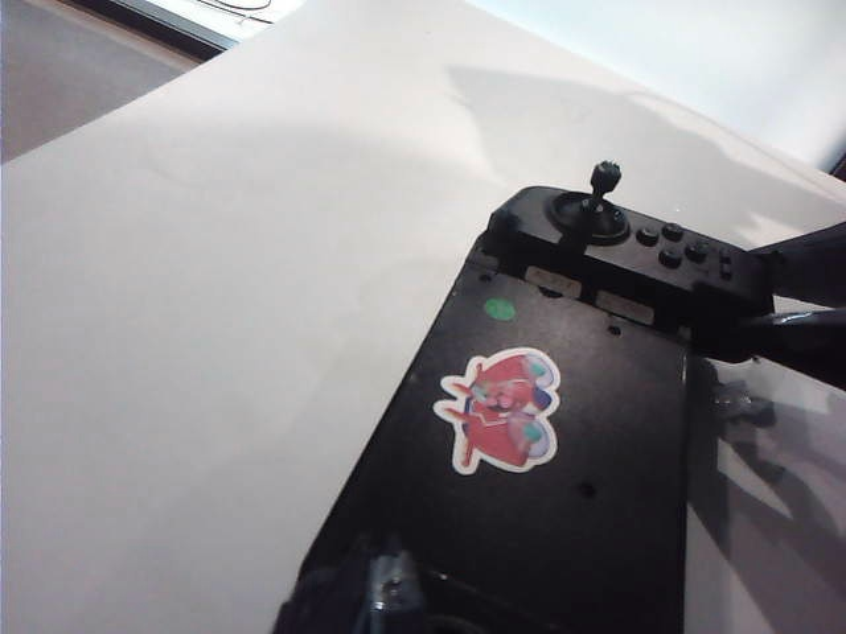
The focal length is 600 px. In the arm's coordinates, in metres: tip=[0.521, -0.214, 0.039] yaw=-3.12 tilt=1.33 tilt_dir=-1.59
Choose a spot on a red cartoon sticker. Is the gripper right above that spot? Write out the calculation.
Red cartoon sticker: pixel (501, 408)
Where the gripper would land: below the picture
Offset right in the picture ~ 0.033 m
Offset up in the picture ~ 0.061 m
Picture right, in the arm's axes = (cos(yaw), sin(yaw)) = (cos(-3.12), sin(-3.12)) = (-1.000, -0.022)
Picture up, in the arm's axes = (-sin(yaw), cos(yaw)) = (0.022, -1.000)
Move = offset right * picture right + offset up * picture up = 0.033 * (-1.000, -0.022) + 0.061 * (0.022, -1.000) = (-0.032, -0.062) m
Goal = tip + move = (0.521, -0.214) + (-0.032, -0.062) = (0.489, -0.276) m
Distance to move = sqrt((-0.032)**2 + (-0.062)**2) = 0.070 m
Lined up (within 0.02 m)? 0.070 >= 0.02, so no
